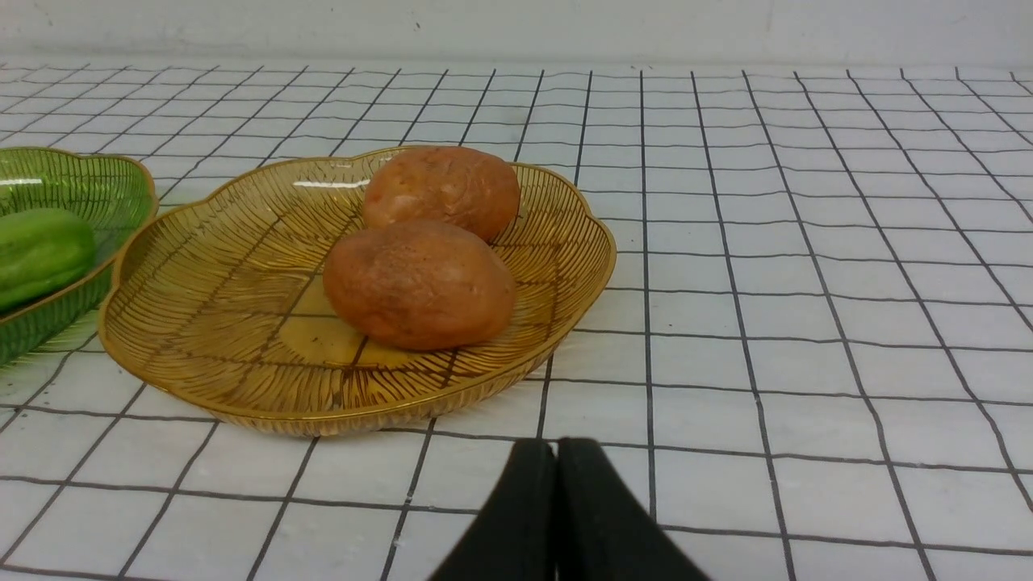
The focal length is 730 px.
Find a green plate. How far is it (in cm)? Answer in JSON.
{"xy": [98, 186], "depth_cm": 47.1}
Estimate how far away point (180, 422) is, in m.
0.33
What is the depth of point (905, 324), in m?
0.38
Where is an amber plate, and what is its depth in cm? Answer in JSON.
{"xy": [220, 325], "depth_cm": 38.0}
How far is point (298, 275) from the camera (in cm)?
42.5
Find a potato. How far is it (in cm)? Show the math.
Position in the image: (417, 281)
Edge pixels: (324, 285), (515, 285)
Apparent span = 515 − 324 = 191 px
Actual span ≈ 9.0 cm
Distance from the camera = focal length × actual span / apparent span = 730 × 9.0 / 191 = 34.4 cm
